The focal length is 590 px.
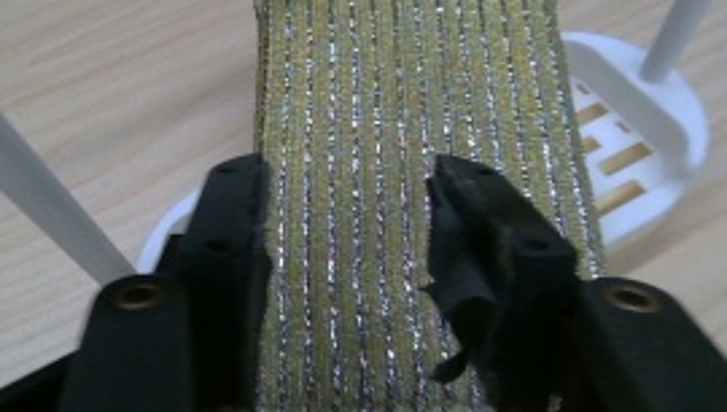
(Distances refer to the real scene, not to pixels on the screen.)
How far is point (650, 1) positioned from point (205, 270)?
0.218m

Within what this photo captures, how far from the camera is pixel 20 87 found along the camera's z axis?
0.219m

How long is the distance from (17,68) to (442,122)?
0.182 m

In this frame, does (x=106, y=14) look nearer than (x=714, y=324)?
No

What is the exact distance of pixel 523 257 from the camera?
0.078m

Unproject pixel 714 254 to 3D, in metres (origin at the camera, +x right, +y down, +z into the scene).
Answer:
(0.100, 0.014, 0.180)

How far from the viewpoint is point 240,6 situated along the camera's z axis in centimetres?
23.7

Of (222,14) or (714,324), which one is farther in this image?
(222,14)

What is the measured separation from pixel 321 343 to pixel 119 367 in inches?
2.53

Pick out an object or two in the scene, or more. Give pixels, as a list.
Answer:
- white wire-handled rack [658,122]

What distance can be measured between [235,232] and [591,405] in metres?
0.049

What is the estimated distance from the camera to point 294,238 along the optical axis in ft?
0.422

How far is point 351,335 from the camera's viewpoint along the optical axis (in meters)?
0.120

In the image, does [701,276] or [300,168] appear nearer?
[300,168]

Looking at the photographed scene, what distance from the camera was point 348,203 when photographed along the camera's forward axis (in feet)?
0.440

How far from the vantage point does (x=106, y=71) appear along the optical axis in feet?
0.727

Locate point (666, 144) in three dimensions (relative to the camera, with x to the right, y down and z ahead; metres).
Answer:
(0.086, -0.018, 0.177)

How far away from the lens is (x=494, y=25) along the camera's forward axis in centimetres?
16.6
